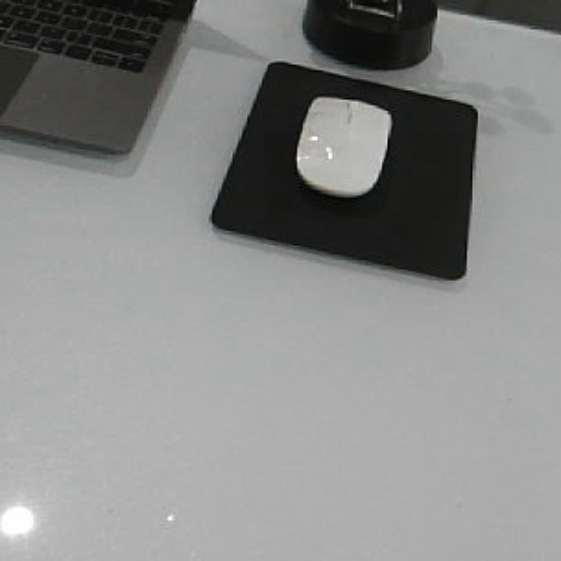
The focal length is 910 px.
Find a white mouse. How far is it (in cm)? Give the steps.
Pixel: (346, 131)
Endpoints: (299, 136), (383, 157)
Span in the image = sqrt((383 - 299)**2 + (157 - 136)**2) = 87 px
True span ~ 5.8 cm
Depth = focal length * true span / span in the image = 910 * 5.8 / 87 = 60.7 cm
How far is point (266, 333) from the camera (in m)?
0.52
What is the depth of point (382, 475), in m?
0.46
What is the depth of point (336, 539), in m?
0.43
